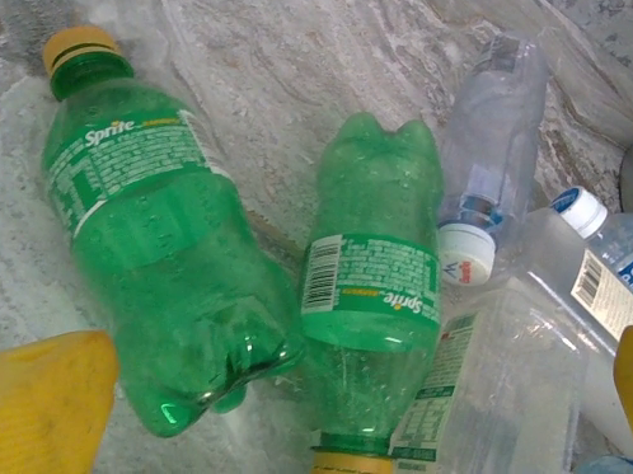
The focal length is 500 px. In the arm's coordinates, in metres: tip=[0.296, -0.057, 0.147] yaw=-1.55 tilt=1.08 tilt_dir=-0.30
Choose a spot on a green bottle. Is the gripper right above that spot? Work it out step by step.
Green bottle: pixel (204, 309)
Going straight down, the gripper lands at: (239, 397)
Offset right in the picture ~ -0.016 m
Offset up in the picture ~ 0.023 m
Picture right, in the arm's axes = (cos(yaw), sin(yaw)) = (cos(-1.55), sin(-1.55)) = (0.021, -1.000)
Picture up, in the arm's axes = (-sin(yaw), cos(yaw)) = (1.000, 0.021)
Move = offset right * picture right + offset up * picture up = -0.016 * (0.021, -1.000) + 0.023 * (1.000, 0.021) = (0.023, 0.016) m
Goal = tip + move = (0.296, -0.057) + (0.023, 0.016) = (0.319, -0.041) m
Length of the move = sqrt(0.023**2 + 0.016**2) = 0.028 m
Lined up (within 0.02 m)? 0.028 >= 0.02, so no
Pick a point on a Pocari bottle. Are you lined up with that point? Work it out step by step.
Pocari bottle: pixel (490, 149)
Going straight down, the gripper lands at: (239, 397)
Offset right in the picture ~ 0.124 m
Offset up in the picture ~ 0.131 m
Picture right, in the arm's axes = (cos(yaw), sin(yaw)) = (cos(-1.55), sin(-1.55)) = (0.021, -1.000)
Picture up, in the arm's axes = (-sin(yaw), cos(yaw)) = (1.000, 0.021)
Move = offset right * picture right + offset up * picture up = 0.124 * (0.021, -1.000) + 0.131 * (1.000, 0.021) = (0.134, -0.121) m
Goal = tip + move = (0.296, -0.057) + (0.134, -0.121) = (0.430, -0.178) m
Length of the move = sqrt(0.134**2 + (-0.121)**2) = 0.181 m
Lined up (within 0.02 m)? 0.181 >= 0.02, so no
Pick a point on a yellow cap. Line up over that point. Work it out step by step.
Yellow cap: pixel (71, 42)
Going straight down, the gripper lands at: (239, 397)
Offset right in the picture ~ -0.078 m
Offset up in the picture ~ 0.130 m
Picture right, in the arm's axes = (cos(yaw), sin(yaw)) = (cos(-1.55), sin(-1.55)) = (0.021, -1.000)
Picture up, in the arm's axes = (-sin(yaw), cos(yaw)) = (1.000, 0.021)
Move = offset right * picture right + offset up * picture up = -0.078 * (0.021, -1.000) + 0.130 * (1.000, 0.021) = (0.128, 0.081) m
Goal = tip + move = (0.296, -0.057) + (0.128, 0.081) = (0.424, 0.024) m
Length of the move = sqrt(0.128**2 + 0.081**2) = 0.151 m
Lined up before the move (within 0.02 m)? 0.151 >= 0.02, so no
